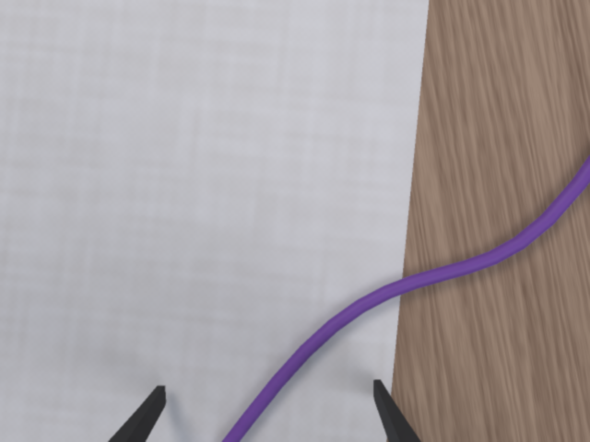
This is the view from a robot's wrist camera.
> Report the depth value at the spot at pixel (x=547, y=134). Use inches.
6.4
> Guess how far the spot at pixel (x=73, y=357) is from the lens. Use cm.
16.5
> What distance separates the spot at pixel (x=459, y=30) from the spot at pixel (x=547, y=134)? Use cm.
5.4
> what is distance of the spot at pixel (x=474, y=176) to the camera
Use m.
0.164
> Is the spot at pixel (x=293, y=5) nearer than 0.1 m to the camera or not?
no
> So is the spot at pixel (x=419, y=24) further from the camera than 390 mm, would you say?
no
